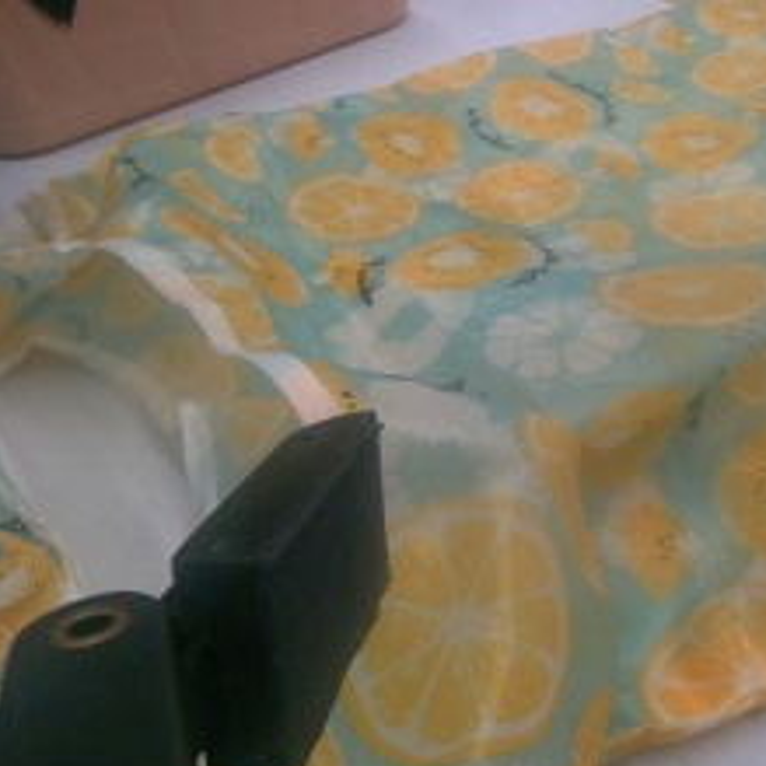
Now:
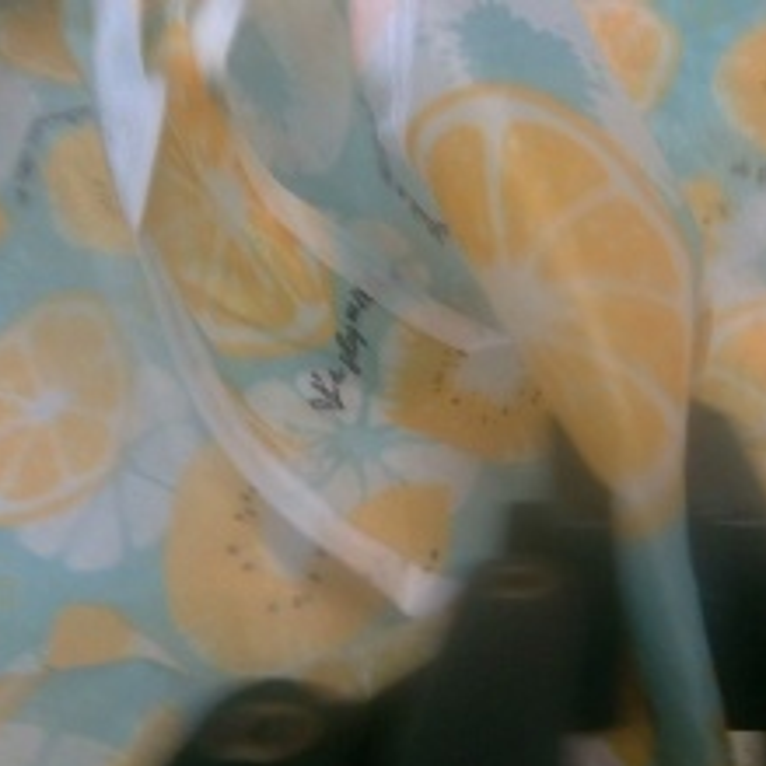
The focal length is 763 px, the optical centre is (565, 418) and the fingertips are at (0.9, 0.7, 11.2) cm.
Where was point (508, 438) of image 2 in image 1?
[554, 448]
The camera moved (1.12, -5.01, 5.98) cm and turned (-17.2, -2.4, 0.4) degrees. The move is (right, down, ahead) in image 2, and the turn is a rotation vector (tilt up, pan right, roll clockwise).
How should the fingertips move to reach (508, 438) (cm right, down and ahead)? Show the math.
In image 1: (554, 448)
Lens distortion: small
Without the rotation = (554, 448) rotated by (17.2, 2.4, -0.4) degrees = (586, 214)
Parallax in y = 214 − 438 = -224 px
Pixels from centre = 214 − 418 = -204 px
Depth = (focal length × move down − pixels from centre × move ahead) / parallax = (763 × (-5.01) − (-204) × 5.98) / (-224) = (-3822.63 − (-1219.92)) / (-224) = -2602.71 / (-224) = 11.6 cm
Right of the camera = (x − centre x) × depth / focal length = (508 − 565) × 11.6 / 763 = -0.9 cm
Down from the camera = (y − centre y) × depth / focal length = (438 − 418) × 11.6 / 763 = 0.3 cm
Offset = (right, down, depth) − fingertips = (-0.9, 0.3, 11.6) − (0.9, 0.7, 11.2) = (-1.8, -0.4, 0.4) cm
Between the fingers? yes
